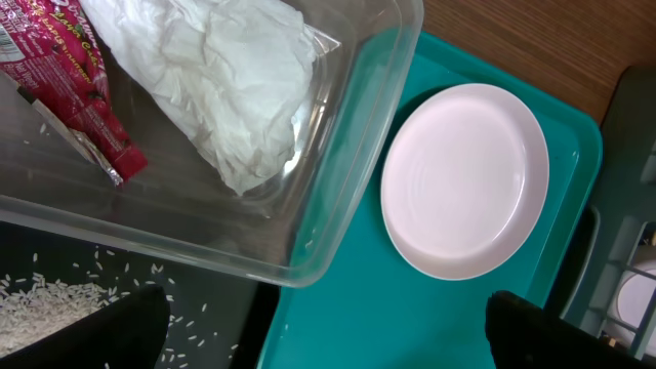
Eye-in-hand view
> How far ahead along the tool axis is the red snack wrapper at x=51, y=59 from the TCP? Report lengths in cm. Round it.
13
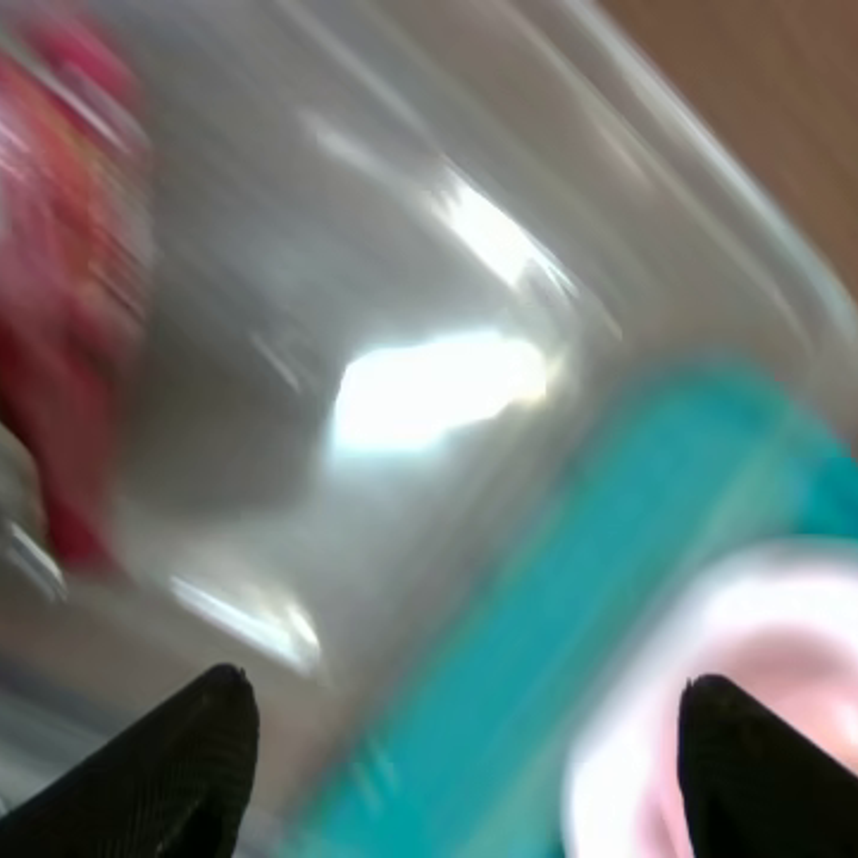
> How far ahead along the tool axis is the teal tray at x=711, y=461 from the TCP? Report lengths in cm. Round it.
19
